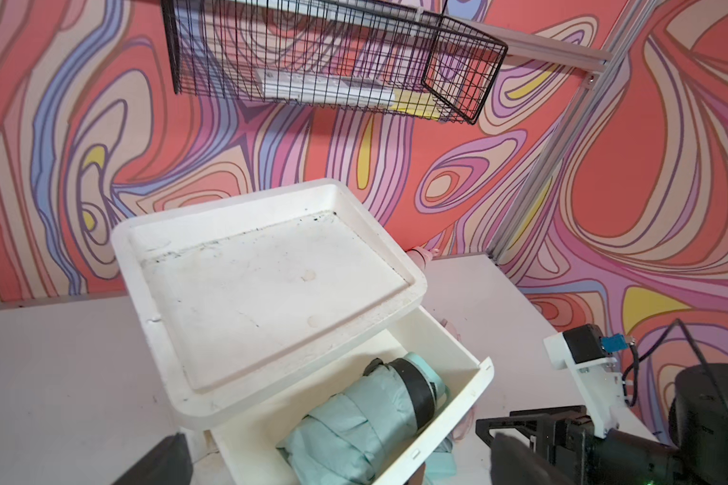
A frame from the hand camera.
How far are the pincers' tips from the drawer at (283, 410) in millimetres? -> 243
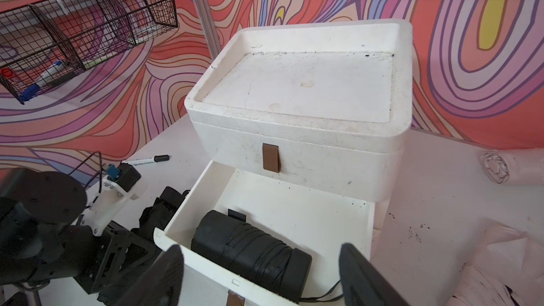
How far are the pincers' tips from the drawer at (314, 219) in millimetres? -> 256
